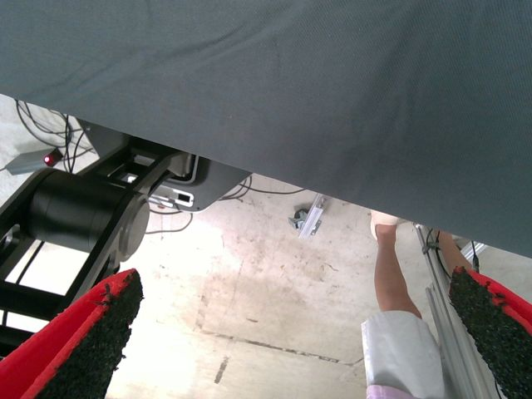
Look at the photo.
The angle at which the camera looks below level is 50°.
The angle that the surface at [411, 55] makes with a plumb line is 90°.
